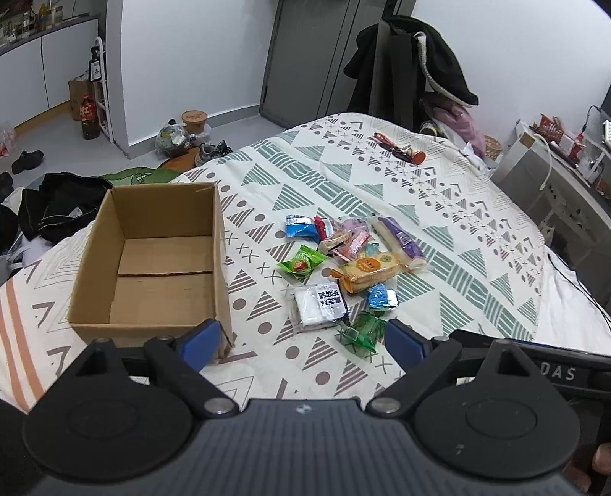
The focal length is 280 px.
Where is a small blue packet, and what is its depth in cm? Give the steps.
Location: (381, 298)
Edge pixels: (379, 284), (384, 310)
Span in pixels = √((384 − 379)² + (310 − 284)²) = 26 px
True span ≈ 3.4 cm
Depth = focal length × true span / span in pixels = 280 × 3.4 / 26 = 36.6 cm
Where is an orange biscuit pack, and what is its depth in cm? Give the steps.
Location: (368, 269)
Edge pixels: (360, 257), (372, 286)
Span in pixels = √((372 − 360)² + (286 − 257)²) = 31 px
True span ≈ 4.2 cm
Depth = focal length × true span / span in pixels = 280 × 4.2 / 31 = 37.9 cm
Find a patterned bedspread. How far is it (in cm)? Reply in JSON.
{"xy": [477, 237], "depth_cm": 51.6}
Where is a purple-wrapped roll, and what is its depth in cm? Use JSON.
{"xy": [398, 244], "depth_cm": 43.0}
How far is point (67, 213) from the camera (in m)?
0.64
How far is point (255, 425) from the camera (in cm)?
5.3
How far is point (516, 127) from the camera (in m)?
0.80
